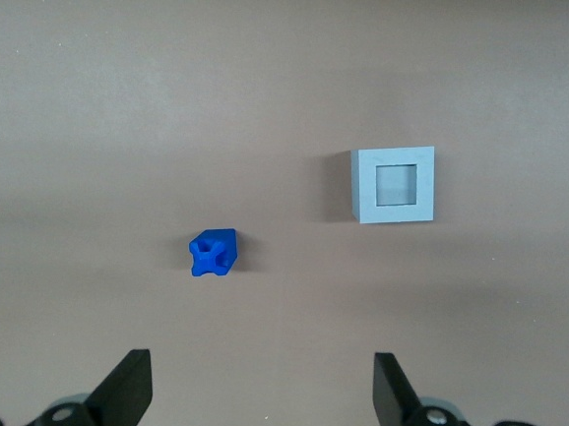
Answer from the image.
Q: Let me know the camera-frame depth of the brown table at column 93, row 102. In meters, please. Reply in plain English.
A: About 0.537 meters from the camera.
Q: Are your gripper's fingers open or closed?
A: Your gripper's fingers are open, spread wide apart.
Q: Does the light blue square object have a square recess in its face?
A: Yes, it does
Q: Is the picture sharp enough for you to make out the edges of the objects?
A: Yes, it's fairly sharp
